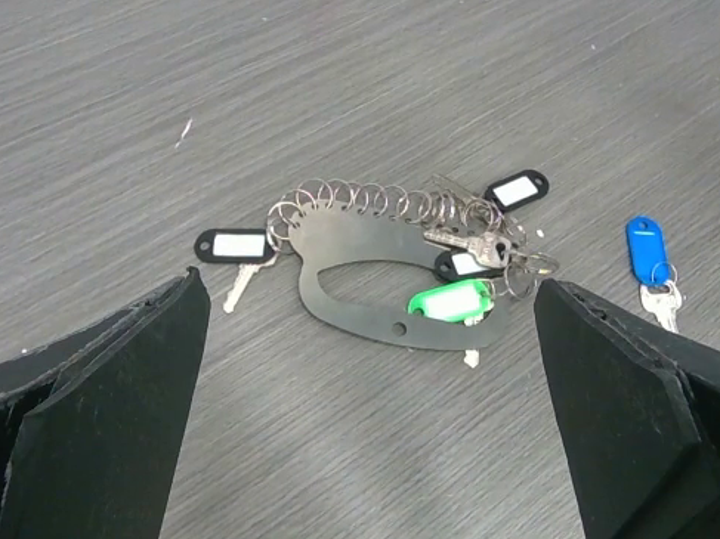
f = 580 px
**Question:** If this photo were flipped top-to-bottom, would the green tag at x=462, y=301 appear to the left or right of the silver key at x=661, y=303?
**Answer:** Left.

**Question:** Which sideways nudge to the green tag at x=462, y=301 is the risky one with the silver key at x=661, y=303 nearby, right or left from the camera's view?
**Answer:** Right.

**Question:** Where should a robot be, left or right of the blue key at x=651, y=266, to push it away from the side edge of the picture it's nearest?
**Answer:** Right.

